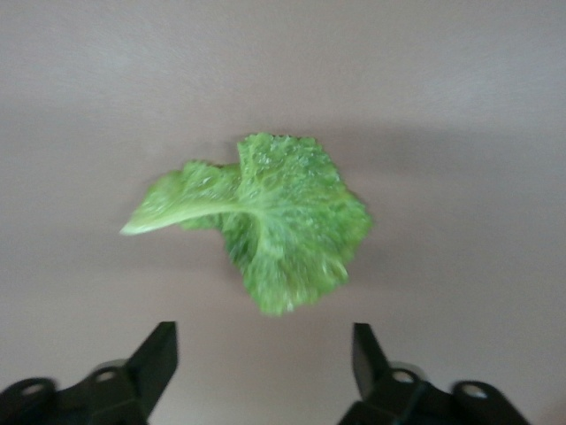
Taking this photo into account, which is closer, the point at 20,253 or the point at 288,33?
the point at 288,33

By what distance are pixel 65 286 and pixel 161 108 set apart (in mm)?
167

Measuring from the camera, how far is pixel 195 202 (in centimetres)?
24.3

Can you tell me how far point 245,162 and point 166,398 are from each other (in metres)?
0.237

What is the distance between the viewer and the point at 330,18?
0.224m

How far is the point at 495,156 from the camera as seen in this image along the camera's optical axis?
25.7 centimetres

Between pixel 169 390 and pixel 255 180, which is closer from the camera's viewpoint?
pixel 255 180

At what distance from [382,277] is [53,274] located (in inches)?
10.57

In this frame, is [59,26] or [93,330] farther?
[93,330]

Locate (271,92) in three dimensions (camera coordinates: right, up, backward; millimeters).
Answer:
(-10, 86, -237)

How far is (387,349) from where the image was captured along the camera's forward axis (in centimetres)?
30.9

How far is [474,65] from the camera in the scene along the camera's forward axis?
23.6 cm

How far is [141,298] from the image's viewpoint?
0.284 meters

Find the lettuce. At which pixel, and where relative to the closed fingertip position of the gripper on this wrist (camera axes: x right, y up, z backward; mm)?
(266, 222), offset (-3, 58, -82)

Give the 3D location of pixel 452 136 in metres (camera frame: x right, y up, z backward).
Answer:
(0.123, 0.059, -0.251)

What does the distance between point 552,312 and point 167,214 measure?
0.337 meters

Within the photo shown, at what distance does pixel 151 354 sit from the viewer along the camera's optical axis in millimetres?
125

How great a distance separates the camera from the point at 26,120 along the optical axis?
0.778ft
